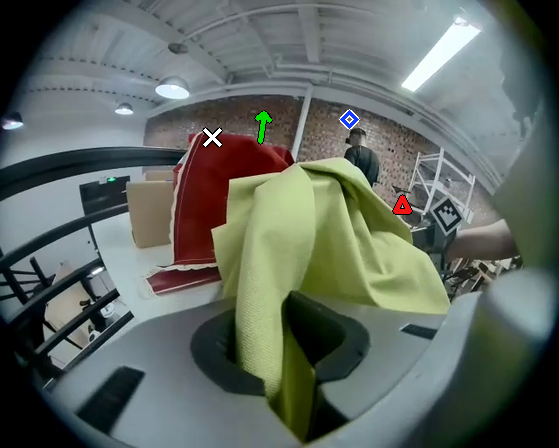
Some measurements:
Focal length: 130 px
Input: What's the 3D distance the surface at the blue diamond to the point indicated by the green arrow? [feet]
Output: Around 5.0 ft, point to point.
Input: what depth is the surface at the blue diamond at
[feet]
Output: Maybe 5.6 ft.
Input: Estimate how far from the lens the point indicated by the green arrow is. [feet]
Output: 6.7 ft from the camera.
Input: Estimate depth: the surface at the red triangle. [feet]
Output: 6.0 ft.
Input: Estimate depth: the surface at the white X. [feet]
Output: The surface at the white X sits about 0.5 ft away.
